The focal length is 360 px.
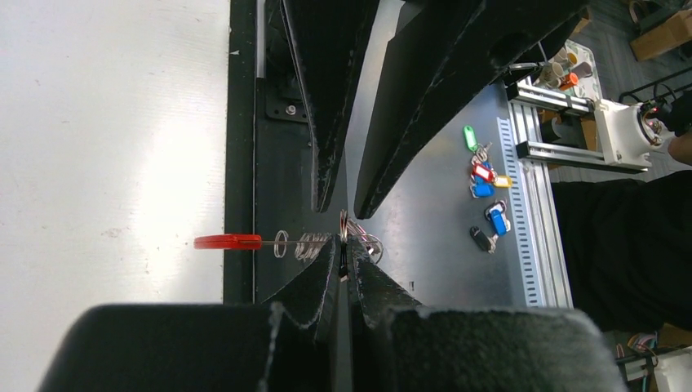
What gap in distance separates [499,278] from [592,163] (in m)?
0.41

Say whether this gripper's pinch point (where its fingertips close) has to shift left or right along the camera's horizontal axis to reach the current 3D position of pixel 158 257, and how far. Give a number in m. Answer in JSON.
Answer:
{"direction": "left", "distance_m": 0.210}

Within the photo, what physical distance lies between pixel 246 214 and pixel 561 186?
34.73 inches

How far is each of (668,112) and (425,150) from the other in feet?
1.92

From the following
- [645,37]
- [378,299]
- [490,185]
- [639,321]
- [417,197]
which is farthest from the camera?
[645,37]

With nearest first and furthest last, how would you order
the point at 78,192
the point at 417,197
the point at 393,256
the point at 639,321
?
the point at 78,192, the point at 393,256, the point at 417,197, the point at 639,321

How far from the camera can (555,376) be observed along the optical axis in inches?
1.17

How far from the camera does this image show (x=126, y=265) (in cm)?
37.3

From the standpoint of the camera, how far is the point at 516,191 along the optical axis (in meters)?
0.67

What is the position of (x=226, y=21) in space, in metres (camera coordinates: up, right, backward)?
(0.249, -0.174, -0.493)

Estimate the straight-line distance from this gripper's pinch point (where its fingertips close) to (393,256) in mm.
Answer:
380

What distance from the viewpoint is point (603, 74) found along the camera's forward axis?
8.787 ft

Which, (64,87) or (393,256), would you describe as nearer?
(64,87)

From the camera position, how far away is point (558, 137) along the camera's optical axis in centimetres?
75.0

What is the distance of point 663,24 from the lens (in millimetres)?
2884

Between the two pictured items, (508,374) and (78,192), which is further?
(78,192)

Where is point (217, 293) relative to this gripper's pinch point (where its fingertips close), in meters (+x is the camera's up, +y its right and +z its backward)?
(-0.090, -0.151, -0.256)

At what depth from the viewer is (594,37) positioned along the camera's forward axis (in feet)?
9.02

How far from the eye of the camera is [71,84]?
0.39m

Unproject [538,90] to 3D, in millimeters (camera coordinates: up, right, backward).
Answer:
(228, 393, -736)

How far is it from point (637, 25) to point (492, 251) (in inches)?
148.70

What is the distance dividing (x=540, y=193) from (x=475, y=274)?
0.25 metres

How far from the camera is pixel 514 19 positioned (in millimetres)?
72

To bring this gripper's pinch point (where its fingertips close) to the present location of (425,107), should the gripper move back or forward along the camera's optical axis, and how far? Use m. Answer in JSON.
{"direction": "back", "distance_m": 0.057}

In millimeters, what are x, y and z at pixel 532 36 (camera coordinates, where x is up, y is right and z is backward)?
(35, 39, -75)

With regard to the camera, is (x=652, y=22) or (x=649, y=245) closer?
(x=649, y=245)

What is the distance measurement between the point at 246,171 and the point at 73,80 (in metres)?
0.21
